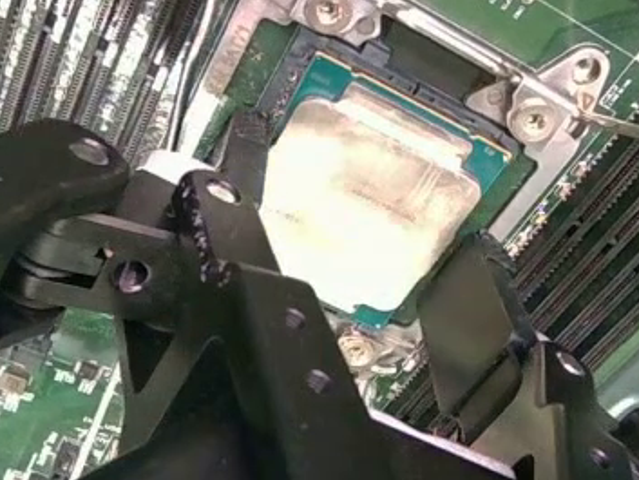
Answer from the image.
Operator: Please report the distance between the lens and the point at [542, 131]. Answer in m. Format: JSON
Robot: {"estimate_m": 0.143}
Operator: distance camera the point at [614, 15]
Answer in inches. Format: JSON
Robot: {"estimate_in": 5.4}
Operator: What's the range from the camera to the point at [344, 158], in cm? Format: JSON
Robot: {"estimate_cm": 14.5}
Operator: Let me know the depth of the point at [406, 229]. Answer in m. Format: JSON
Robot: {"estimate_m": 0.154}
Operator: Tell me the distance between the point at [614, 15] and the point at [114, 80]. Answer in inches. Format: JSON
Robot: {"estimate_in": 3.8}
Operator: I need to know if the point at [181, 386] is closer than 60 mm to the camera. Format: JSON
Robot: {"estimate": false}
